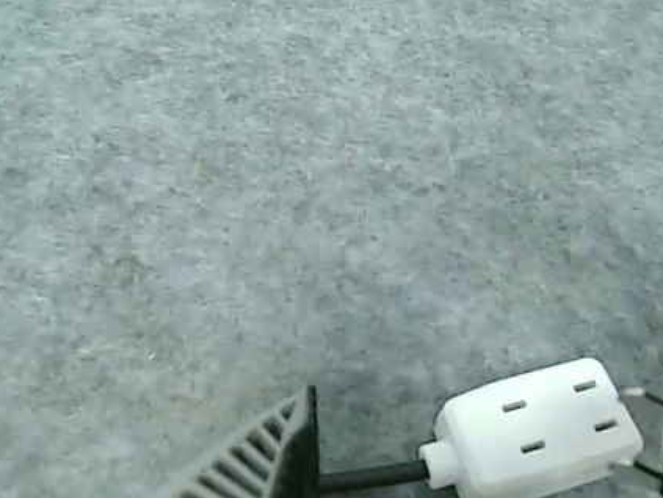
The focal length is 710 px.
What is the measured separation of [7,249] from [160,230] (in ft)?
0.123

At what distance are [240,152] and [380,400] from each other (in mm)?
84

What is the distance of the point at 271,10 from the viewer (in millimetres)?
241

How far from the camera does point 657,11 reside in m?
0.250

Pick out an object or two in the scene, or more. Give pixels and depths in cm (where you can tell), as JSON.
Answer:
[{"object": "white rectangular outlet socket", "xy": [535, 431], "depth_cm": 15.2}, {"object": "black cord", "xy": [373, 475]}]

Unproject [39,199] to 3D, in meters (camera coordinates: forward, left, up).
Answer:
(0.196, 0.077, 0.013)

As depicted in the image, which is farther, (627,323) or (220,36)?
(220,36)

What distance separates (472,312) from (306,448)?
84 mm

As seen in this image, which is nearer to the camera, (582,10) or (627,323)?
(627,323)

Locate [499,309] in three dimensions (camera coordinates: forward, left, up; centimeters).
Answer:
(18.6, -4.5, -1.6)

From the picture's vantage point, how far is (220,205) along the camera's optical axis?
7.83 inches

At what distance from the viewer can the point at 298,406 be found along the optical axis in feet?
0.386

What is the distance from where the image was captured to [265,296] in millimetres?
184

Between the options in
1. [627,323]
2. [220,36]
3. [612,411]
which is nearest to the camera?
[612,411]

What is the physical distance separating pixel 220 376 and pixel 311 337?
2.4 cm

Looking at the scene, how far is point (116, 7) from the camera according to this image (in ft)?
0.765

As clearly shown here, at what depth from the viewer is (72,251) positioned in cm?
18.9

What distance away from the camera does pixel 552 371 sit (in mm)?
160
